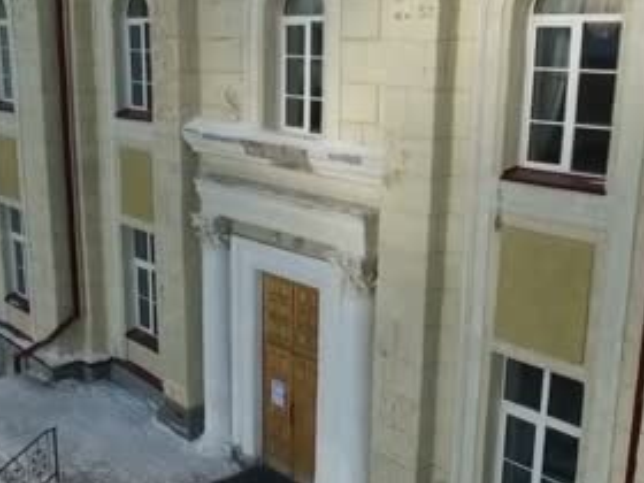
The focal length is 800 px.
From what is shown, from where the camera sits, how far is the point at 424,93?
7.15 metres

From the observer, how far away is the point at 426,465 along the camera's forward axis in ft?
26.4

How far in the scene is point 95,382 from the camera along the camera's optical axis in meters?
12.5

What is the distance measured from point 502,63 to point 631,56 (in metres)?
1.06

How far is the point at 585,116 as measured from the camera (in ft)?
22.0

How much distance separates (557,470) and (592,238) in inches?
87.9

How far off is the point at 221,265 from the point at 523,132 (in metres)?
4.40

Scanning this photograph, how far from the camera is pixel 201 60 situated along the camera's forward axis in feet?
32.3

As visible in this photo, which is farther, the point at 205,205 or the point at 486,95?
the point at 205,205

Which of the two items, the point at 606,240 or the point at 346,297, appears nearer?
the point at 606,240

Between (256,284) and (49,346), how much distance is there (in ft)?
16.1

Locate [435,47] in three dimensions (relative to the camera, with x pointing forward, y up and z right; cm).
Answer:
(703, 168, 97)

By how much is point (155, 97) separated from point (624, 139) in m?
6.05

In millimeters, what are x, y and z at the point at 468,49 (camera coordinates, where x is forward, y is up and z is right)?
(7086, 1667, 1254)

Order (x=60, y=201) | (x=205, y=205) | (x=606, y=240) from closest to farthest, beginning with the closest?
(x=606, y=240) → (x=205, y=205) → (x=60, y=201)

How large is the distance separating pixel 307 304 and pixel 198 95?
2996mm

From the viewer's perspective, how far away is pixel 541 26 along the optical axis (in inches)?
268

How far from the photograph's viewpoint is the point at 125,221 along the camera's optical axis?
11.7m

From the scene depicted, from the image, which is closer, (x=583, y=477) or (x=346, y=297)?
(x=583, y=477)

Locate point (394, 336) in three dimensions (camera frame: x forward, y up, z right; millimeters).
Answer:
(7914, -931, 693)

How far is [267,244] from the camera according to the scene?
935 centimetres

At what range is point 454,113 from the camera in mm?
7264

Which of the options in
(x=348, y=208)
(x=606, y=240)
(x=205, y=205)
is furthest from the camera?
(x=205, y=205)
